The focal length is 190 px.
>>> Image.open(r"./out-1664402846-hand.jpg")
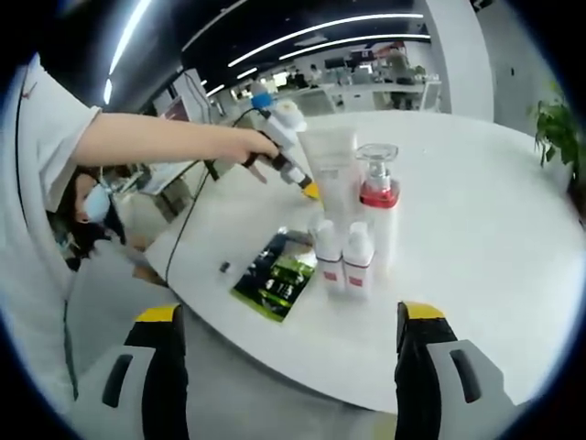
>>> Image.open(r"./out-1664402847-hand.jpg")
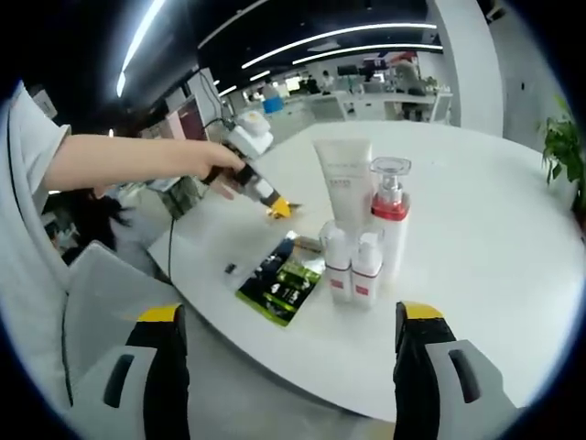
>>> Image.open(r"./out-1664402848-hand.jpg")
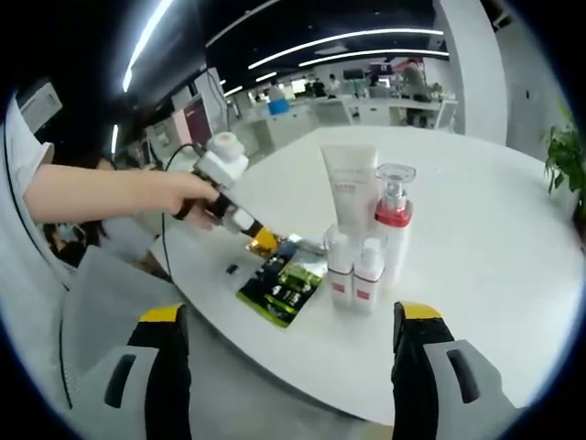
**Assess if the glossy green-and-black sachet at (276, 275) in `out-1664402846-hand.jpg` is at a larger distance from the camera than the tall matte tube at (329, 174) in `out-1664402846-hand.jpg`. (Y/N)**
Y.

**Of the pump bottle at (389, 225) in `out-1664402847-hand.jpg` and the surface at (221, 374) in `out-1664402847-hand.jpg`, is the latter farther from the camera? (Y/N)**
Y.

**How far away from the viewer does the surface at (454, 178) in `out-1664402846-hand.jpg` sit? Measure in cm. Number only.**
31.9

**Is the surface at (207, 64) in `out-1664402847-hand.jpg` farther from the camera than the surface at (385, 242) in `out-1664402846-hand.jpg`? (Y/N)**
Y.

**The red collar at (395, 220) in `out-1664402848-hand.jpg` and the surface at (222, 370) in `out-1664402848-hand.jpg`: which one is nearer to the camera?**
red collar at (395, 220) in `out-1664402848-hand.jpg`

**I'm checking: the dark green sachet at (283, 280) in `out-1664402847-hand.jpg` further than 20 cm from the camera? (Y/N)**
Y.

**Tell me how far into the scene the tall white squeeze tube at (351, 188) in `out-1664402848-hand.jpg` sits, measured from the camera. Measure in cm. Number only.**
19.8

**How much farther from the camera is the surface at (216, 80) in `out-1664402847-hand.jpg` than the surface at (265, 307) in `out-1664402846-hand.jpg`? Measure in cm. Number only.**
346.4

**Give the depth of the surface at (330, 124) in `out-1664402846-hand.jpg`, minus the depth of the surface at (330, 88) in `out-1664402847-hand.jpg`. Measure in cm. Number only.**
-282.6

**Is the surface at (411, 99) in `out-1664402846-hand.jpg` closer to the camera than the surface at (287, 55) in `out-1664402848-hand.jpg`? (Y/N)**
Y.

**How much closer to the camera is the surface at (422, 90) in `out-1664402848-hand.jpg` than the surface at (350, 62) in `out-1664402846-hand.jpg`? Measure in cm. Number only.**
79.1

